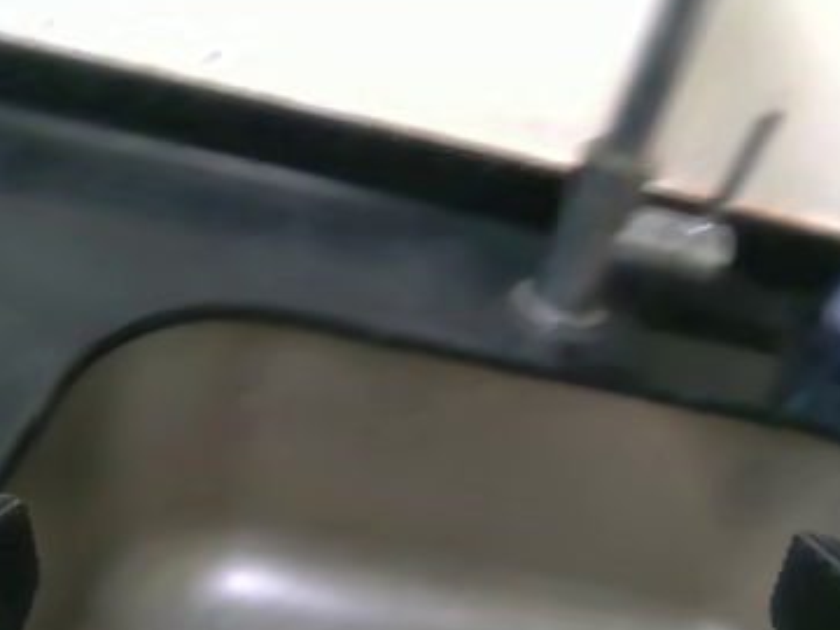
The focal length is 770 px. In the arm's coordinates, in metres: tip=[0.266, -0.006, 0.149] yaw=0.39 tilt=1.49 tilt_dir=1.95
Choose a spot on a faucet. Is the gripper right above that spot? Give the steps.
Faucet: at (654, 73)
Where the gripper would land: below the image
Gap right in the image ≈ 0.110 m
Gap up in the image ≈ 0.290 m
Image right, in the arm's axes = (cos(yaw), sin(yaw)) = (cos(0.39), sin(0.39)) = (0.925, 0.380)
Image up, in the arm's axes = (-sin(yaw), cos(yaw)) = (-0.380, 0.925)
Move = gap right · image right + gap up · image up = 0.110 · (0.925, 0.380) + 0.290 · (-0.380, 0.925) = (-0.008, 0.310) m
Target = tip + move = (0.266, -0.006) + (-0.008, 0.310) = (0.258, 0.304) m
Length of the move = √((-0.008)² + 0.310²) = 0.310 m
Lined up (within 0.02 m)? 0.310 ≥ 0.02, so no
